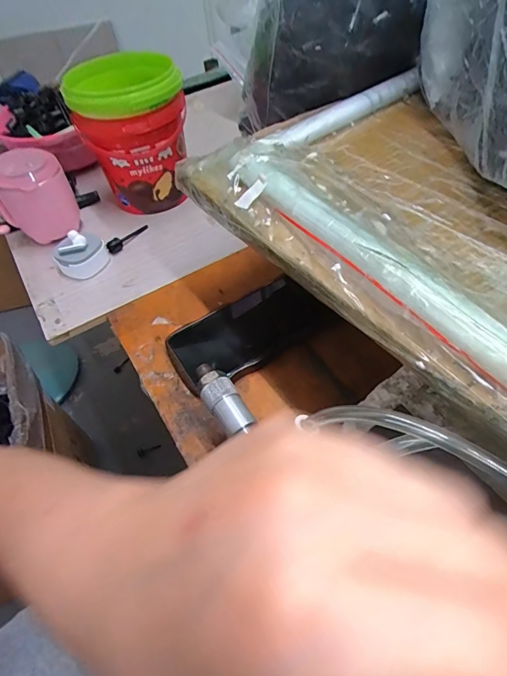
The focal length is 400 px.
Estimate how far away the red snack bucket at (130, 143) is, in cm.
53.7
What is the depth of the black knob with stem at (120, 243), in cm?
51.5
